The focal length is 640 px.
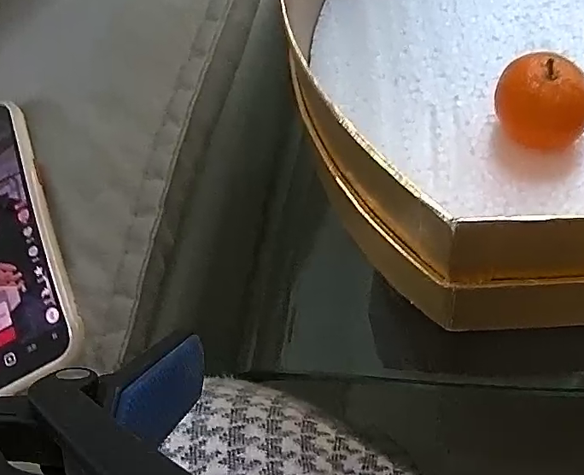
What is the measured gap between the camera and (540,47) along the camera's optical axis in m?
0.297

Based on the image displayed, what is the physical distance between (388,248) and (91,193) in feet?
0.551

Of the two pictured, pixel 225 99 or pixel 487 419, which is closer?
pixel 487 419

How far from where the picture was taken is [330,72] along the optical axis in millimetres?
314

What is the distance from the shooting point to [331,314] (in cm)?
29.1

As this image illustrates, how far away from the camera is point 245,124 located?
0.385m

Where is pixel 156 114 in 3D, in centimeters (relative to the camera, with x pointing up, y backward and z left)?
(6.6, -34.1, 7.6)

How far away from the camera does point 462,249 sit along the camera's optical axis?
0.653 ft

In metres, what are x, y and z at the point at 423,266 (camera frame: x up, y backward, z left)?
(-0.011, -0.224, -0.047)

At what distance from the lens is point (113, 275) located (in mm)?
310

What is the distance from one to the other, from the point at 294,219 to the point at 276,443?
13.9 centimetres

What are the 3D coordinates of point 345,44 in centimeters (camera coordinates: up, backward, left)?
(10.1, -32.1, -2.6)

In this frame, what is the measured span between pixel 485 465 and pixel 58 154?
263 mm

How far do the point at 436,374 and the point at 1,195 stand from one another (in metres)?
0.238

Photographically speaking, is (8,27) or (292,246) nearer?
(292,246)

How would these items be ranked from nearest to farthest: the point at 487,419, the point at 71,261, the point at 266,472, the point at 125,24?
the point at 266,472, the point at 487,419, the point at 71,261, the point at 125,24

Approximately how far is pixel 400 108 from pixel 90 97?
0.572ft

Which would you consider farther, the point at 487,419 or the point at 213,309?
the point at 213,309

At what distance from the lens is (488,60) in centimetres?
29.9

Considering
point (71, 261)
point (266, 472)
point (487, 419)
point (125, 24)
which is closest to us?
point (266, 472)

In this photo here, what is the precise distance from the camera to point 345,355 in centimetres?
27.9

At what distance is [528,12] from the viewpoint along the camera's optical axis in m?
0.310

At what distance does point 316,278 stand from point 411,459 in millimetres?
98
